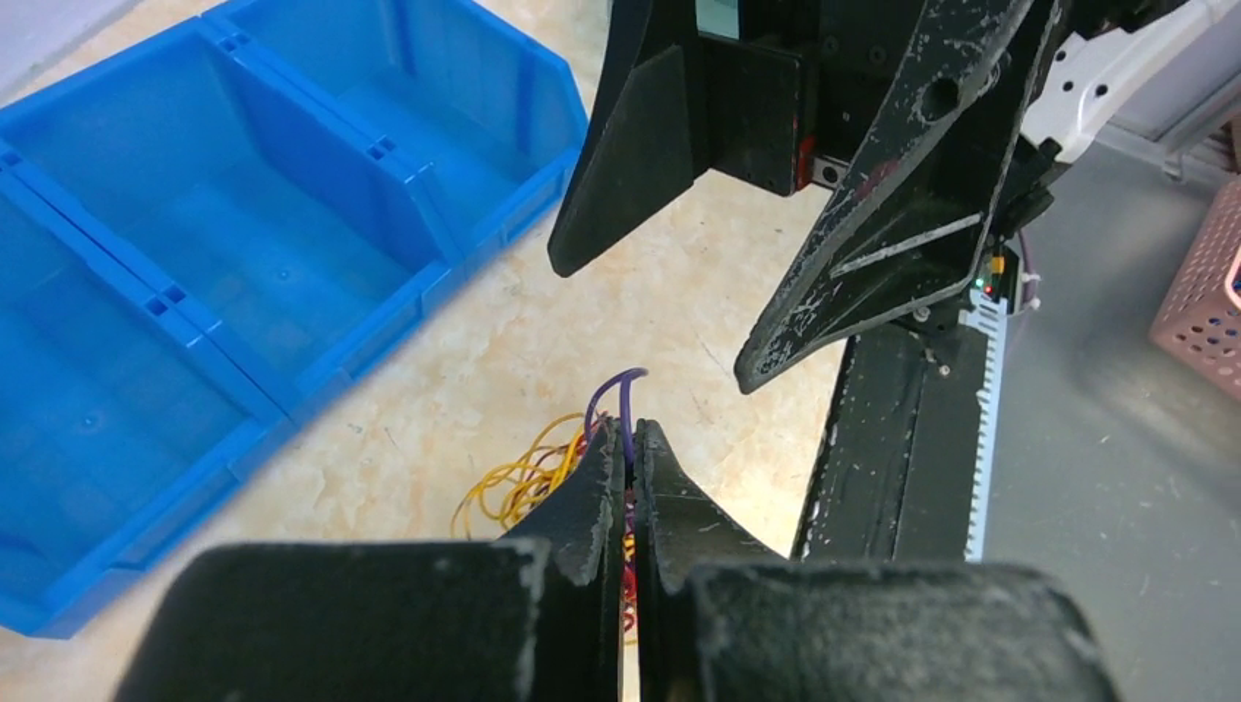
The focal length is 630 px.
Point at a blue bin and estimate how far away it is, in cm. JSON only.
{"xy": [221, 221], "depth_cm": 48.1}
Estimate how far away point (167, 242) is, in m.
0.47
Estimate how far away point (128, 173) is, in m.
0.44
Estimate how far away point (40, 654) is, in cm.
34.7
